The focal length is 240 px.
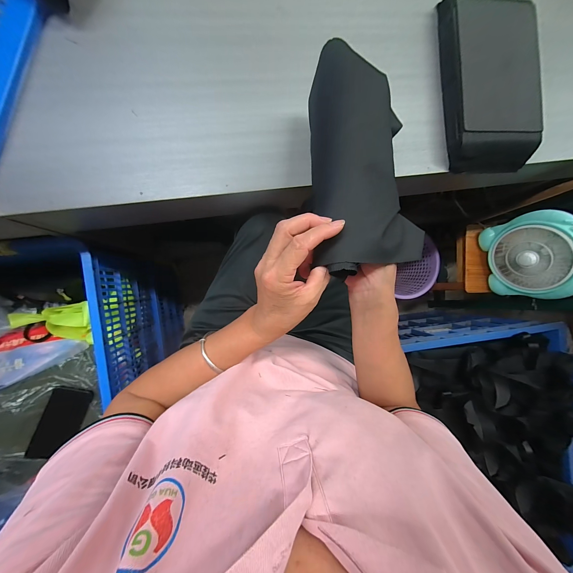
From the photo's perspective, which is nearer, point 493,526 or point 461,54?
point 493,526

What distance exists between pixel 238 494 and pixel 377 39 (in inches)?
26.50

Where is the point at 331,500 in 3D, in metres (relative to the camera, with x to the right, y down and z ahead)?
(0.032, 0.154, 0.175)

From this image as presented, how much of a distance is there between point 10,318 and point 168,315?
1.330 ft

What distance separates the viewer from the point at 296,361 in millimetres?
380

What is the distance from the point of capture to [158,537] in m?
0.14

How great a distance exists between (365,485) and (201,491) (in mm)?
127

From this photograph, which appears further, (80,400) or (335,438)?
(80,400)

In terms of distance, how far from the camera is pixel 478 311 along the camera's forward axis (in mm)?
1261

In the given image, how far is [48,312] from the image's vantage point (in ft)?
2.01

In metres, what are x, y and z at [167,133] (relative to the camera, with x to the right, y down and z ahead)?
(-0.187, -0.241, 0.382)

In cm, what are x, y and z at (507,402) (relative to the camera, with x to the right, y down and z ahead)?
(61.5, 32.4, 67.6)

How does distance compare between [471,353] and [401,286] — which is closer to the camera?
[471,353]

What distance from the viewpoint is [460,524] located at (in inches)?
6.98

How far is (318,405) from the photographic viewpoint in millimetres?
273

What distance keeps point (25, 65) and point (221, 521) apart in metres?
0.60

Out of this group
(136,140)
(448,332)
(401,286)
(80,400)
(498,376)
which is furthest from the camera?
(401,286)

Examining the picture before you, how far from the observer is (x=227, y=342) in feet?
0.97

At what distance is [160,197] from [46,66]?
233 mm

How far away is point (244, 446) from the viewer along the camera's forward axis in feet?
0.74

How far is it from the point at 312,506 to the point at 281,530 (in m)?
0.04

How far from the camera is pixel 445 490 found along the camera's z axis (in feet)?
0.65

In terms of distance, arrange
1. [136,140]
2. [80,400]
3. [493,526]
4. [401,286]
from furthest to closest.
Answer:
[401,286]
[80,400]
[136,140]
[493,526]
